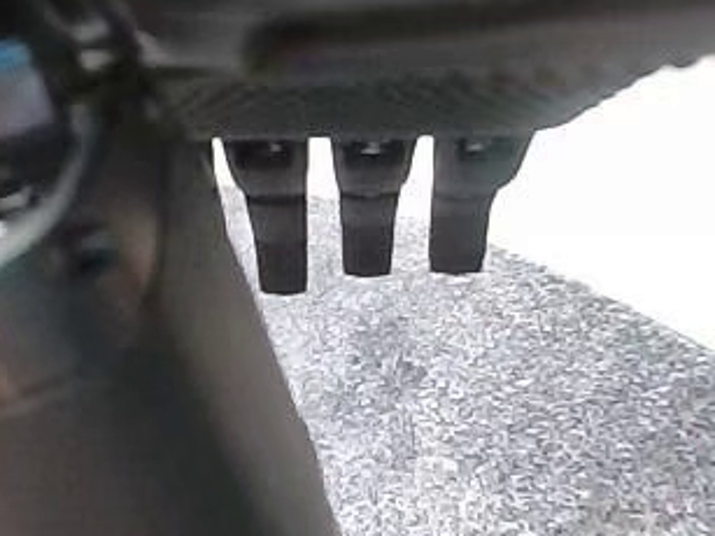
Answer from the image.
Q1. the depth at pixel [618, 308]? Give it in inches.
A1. 16.6 inches from the camera.

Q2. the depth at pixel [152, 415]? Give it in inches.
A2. 2.4 inches from the camera.

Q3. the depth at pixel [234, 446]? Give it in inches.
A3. 2.8 inches from the camera.

